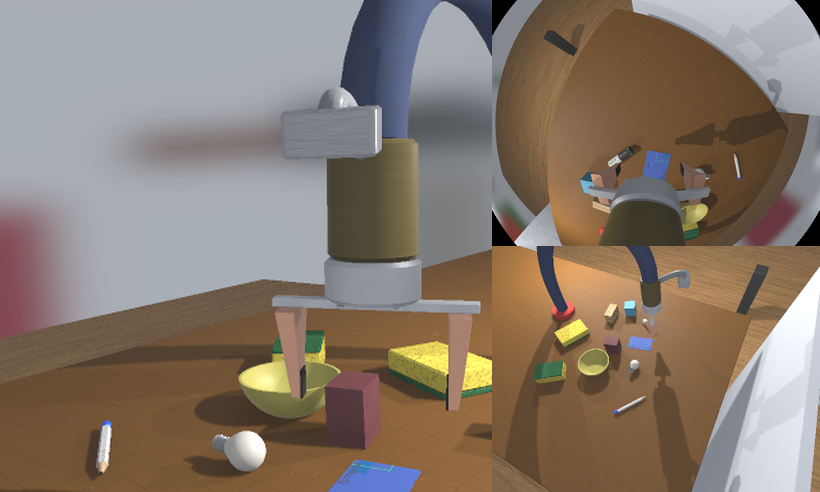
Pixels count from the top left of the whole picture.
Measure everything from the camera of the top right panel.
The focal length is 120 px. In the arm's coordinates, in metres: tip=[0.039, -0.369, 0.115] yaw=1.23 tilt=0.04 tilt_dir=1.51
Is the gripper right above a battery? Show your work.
Battery: pixel (621, 156)
Spot straight below the gripper: (650, 148)
Gap right in the picture ~ -0.062 m
Gap up in the picture ~ -0.011 m
Picture right, in the arm's axes = (cos(yaw), sin(yaw)) = (cos(1.23), sin(1.23)) = (0.334, 0.942)
Picture up, in the arm's axes = (-sin(yaw), cos(yaw)) = (-0.942, 0.334)
Move = gap right * picture right + gap up * picture up = -0.062 * (0.334, 0.942) + (-0.011) * (-0.942, 0.334) = (-0.010, -0.062) m
Target = tip + move = (0.039, -0.369) + (-0.010, -0.062) = (0.029, -0.431) m
Length of the move = sqrt((-0.010)**2 + (-0.062)**2) = 0.063 m
Lined up (within 0.02 m)? 0.063 >= 0.02, so no
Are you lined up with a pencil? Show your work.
Pencil: pixel (737, 166)
Spot straight below the gripper: (650, 148)
Gap right in the picture ~ 0.244 m
Gap up in the picture ~ -0.074 m
Picture right, in the arm's axes = (cos(yaw), sin(yaw)) = (cos(1.23), sin(1.23)) = (0.334, 0.942)
Picture up, in the arm's axes = (-sin(yaw), cos(yaw)) = (-0.942, 0.334)
Move = gap right * picture right + gap up * picture up = 0.244 * (0.334, 0.942) + (-0.074) * (-0.942, 0.334) = (0.151, 0.205) m
Target = tip + move = (0.039, -0.369) + (0.151, 0.205) = (0.190, -0.164) m
Length of the move = sqrt(0.151**2 + 0.205**2) = 0.255 m
Lined up (within 0.02 m)? 0.255 >= 0.02, so no
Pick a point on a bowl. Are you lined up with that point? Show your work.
Bowl: pixel (693, 213)
Spot straight below the gripper: (650, 148)
Gap right in the picture ~ 0.124 m
Gap up in the picture ~ -0.230 m
Picture right, in the arm's axes = (cos(yaw), sin(yaw)) = (cos(1.23), sin(1.23)) = (0.334, 0.942)
Picture up, in the arm's axes = (-sin(yaw), cos(yaw)) = (-0.942, 0.334)
Move = gap right * picture right + gap up * picture up = 0.124 * (0.334, 0.942) + (-0.230) * (-0.942, 0.334) = (0.258, 0.040) m
Target = tip + move = (0.039, -0.369) + (0.258, 0.040) = (0.297, -0.329) m
Length of the move = sqrt(0.258**2 + 0.040**2) = 0.261 m
Lined up (within 0.02 m)? 0.261 >= 0.02, so no
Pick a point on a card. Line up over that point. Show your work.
Card: pixel (656, 164)
Spot straight below the gripper: (650, 148)
Gap right in the picture ~ 0.013 m
Gap up in the picture ~ -0.040 m
Picture right, in the arm's axes = (cos(yaw), sin(yaw)) = (cos(1.23), sin(1.23)) = (0.334, 0.942)
Picture up, in the arm's axes = (-sin(yaw), cos(yaw)) = (-0.942, 0.334)
Move = gap right * picture right + gap up * picture up = 0.013 * (0.334, 0.942) + (-0.040) * (-0.942, 0.334) = (0.042, -0.001) m
Target = tip + move = (0.039, -0.369) + (0.042, -0.001) = (0.081, -0.370) m
Length of the move = sqrt(0.042**2 + (-0.001)**2) = 0.042 m
Lined up before moving (within 0.02 m)? 0.042 >= 0.02, so no
